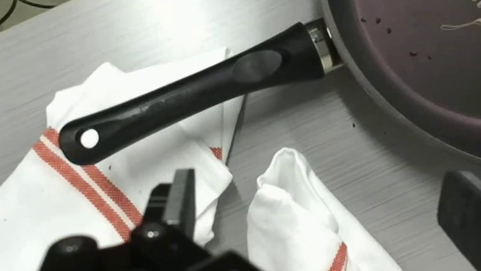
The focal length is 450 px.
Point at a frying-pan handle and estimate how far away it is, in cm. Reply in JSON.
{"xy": [201, 93], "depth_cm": 29.4}
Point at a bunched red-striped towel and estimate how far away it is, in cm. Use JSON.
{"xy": [310, 233], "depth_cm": 29.6}
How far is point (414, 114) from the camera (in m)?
0.336
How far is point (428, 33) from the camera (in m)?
0.364
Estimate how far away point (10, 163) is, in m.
0.369
